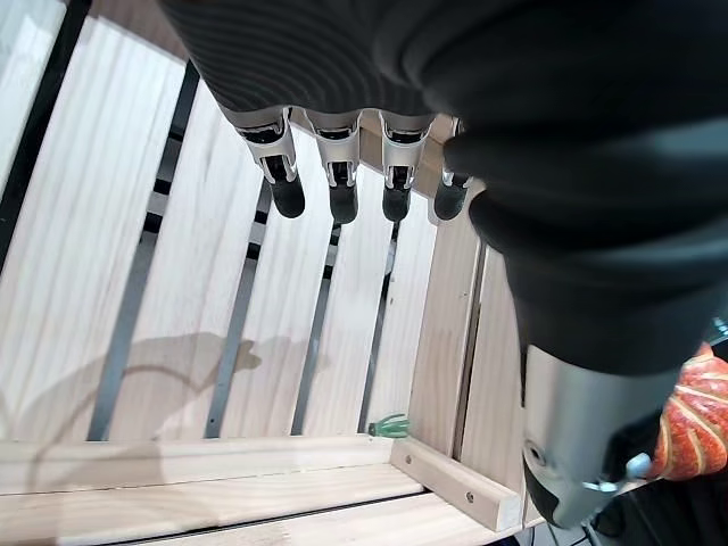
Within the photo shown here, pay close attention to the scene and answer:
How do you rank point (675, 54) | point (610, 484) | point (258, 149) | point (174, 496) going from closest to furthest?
point (675, 54)
point (610, 484)
point (258, 149)
point (174, 496)

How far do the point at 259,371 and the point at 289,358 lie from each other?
0.028 metres

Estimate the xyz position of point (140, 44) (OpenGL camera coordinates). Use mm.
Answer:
(-164, 178, -253)

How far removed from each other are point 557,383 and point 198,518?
0.226 metres

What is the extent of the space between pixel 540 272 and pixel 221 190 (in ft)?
0.931

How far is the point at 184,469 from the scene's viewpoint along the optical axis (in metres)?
0.248

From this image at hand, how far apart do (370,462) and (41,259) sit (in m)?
0.302

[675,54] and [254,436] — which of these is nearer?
[675,54]

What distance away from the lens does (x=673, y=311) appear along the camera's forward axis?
0.161 ft

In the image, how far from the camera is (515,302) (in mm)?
65

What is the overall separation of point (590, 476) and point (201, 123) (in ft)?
1.043

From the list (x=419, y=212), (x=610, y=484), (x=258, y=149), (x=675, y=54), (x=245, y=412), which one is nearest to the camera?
(x=675, y=54)

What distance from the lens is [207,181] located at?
0.280 metres

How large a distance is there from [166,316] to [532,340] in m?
0.276

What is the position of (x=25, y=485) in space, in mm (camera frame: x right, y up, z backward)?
(-193, -106, -197)

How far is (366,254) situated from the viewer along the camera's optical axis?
364 mm

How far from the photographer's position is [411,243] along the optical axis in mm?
395

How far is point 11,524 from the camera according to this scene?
165 millimetres

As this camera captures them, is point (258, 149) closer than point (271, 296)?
Yes

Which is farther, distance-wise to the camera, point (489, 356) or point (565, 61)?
point (489, 356)

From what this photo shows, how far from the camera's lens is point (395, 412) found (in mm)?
395

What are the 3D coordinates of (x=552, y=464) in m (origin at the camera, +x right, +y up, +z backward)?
(0.036, -0.034, -0.071)

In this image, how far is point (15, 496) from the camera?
0.187m
